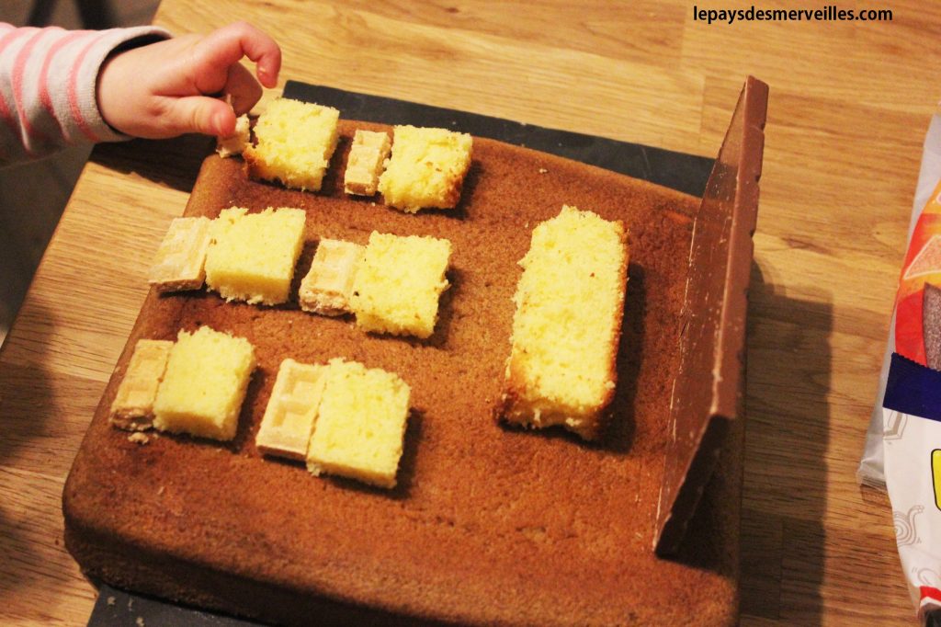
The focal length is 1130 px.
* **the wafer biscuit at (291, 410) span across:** 0.8 in
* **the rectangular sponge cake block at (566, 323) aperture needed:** 1.8 in
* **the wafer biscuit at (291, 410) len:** 1.5 in
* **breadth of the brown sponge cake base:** 10.6 in
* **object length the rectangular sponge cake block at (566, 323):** 3.6 in
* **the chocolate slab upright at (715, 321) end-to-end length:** 7.2 in
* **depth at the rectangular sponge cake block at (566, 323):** 18.7 in
